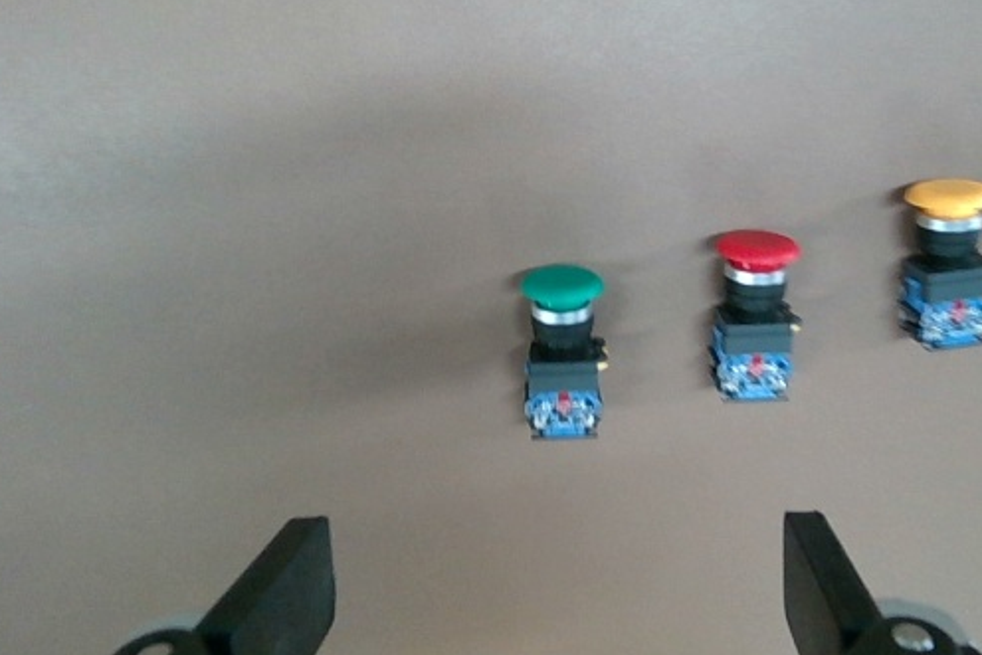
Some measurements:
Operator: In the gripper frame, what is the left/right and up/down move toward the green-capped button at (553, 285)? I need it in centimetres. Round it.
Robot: You'd move 1 centimetre to the left and 2 centimetres up.
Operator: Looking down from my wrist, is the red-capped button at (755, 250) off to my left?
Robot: No.
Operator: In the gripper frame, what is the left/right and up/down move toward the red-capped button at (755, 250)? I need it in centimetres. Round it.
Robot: To line the gripper up with the red-capped button at (755, 250) in its own frame, it should move 8 centimetres right and 4 centimetres up.
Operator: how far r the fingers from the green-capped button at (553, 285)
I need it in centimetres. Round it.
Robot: 19 centimetres.
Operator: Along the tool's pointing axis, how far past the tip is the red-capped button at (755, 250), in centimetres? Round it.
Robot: Looks like 19 centimetres.
